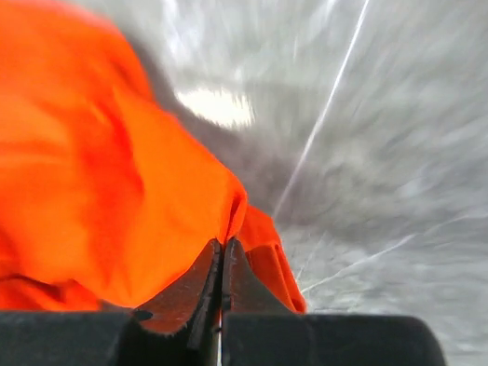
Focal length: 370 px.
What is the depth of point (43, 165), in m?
0.258
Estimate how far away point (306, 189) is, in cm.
24.2
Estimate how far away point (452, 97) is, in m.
0.217
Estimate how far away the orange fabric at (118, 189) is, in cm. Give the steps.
Real size ≈ 18.7 cm
Opposite edges: (118, 33), (118, 305)
Size in pixels = 305 − 33 = 272 px
Depth = focal length × real size / size in pixels = 370 × 18.7 / 272 = 25.4 cm
